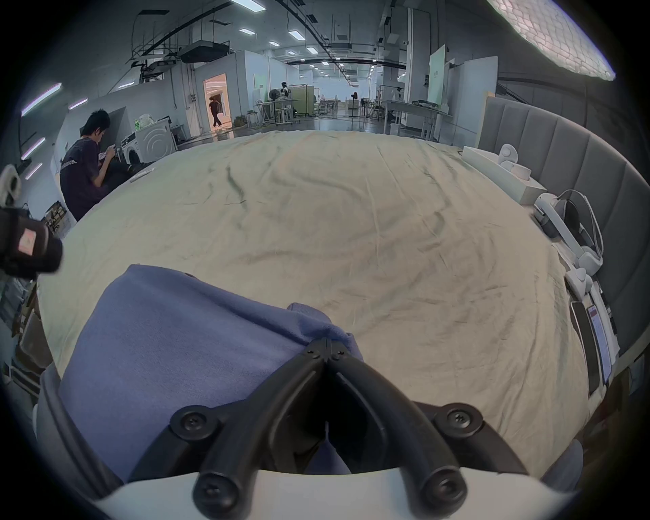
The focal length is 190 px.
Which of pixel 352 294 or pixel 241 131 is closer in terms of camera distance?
pixel 352 294

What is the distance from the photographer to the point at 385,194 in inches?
11.78

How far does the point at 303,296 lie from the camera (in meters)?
0.164

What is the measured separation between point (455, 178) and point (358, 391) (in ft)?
1.692

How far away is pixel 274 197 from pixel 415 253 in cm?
22.0

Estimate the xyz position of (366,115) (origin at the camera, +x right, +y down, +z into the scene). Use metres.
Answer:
(1.340, -4.648, 5.000)

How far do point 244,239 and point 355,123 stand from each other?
5417mm

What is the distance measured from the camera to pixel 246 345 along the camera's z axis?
99 millimetres

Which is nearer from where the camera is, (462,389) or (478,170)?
(462,389)

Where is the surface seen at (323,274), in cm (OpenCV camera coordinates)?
(-0.2, 1.3, 18.2)

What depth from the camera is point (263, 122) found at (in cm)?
501.2

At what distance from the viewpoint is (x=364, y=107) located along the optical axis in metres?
4.862

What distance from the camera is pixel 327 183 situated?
1.059ft

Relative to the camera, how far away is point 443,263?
0.191 meters

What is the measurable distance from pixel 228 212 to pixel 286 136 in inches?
24.62

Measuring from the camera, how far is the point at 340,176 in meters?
0.347

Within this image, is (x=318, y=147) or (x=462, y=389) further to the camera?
(x=318, y=147)

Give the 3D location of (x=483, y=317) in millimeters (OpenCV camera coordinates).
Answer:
(155, 55, 141)

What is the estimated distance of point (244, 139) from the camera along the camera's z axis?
754mm

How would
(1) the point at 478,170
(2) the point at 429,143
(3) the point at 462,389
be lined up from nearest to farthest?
(3) the point at 462,389 < (1) the point at 478,170 < (2) the point at 429,143

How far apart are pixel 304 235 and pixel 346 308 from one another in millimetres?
104

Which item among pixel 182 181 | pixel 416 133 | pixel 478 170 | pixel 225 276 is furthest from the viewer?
pixel 416 133

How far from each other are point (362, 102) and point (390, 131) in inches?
119.59
